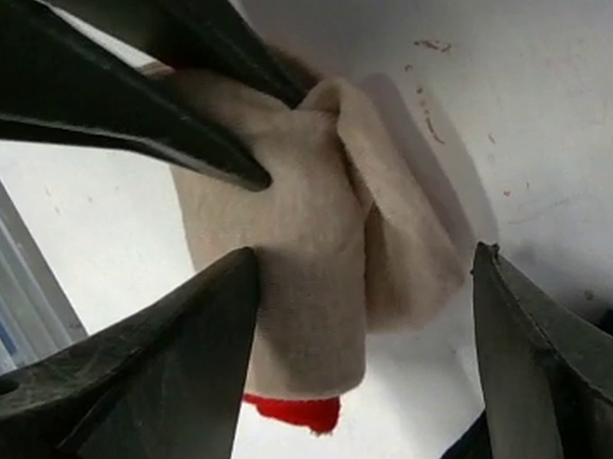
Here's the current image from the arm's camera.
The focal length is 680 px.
1. How far does the camera sit from the beige cloth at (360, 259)? Round it. Reply in plain English.
Approximately 0.15 meters.
